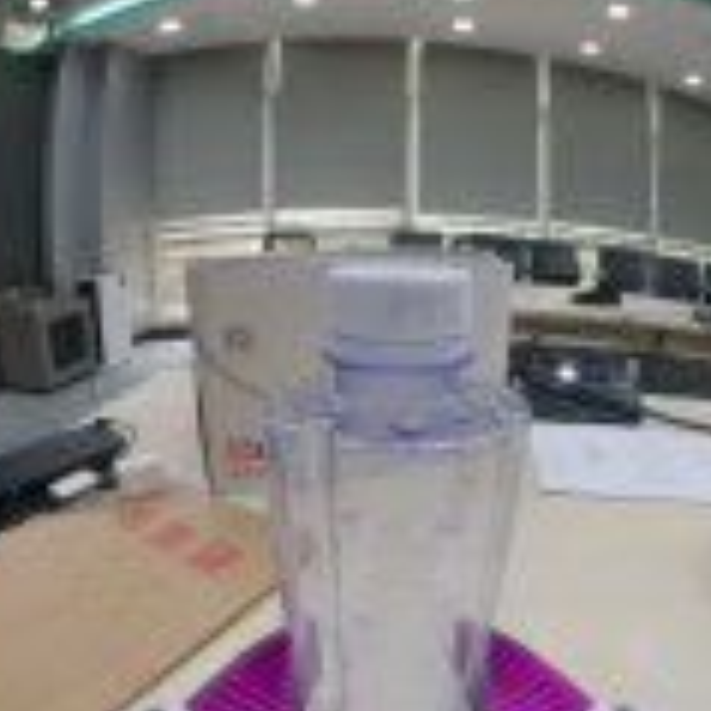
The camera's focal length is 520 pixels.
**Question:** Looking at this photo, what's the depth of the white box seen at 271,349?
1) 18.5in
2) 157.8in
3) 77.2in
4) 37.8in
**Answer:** 1

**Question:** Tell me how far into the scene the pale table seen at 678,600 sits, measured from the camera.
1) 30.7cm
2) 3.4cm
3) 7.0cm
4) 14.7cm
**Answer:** 1

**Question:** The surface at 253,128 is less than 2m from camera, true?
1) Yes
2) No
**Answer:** 2

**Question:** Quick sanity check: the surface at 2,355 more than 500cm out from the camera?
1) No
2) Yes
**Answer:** 1

